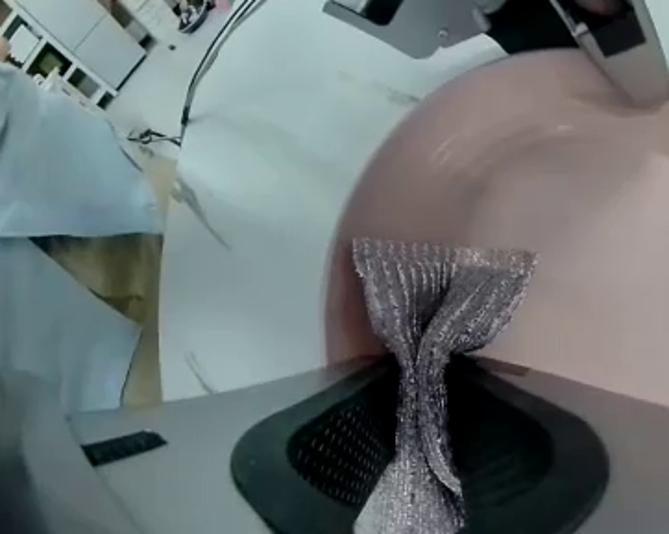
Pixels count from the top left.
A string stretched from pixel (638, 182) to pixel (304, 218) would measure 18.9 centimetres.
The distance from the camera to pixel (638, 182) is 8.3 centimetres.
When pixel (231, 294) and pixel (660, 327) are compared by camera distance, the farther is pixel (231, 294).
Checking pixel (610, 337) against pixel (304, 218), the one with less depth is pixel (610, 337).
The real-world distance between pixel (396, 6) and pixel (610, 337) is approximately 18.8 centimetres.
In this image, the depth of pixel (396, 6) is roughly 9.2 centimetres.
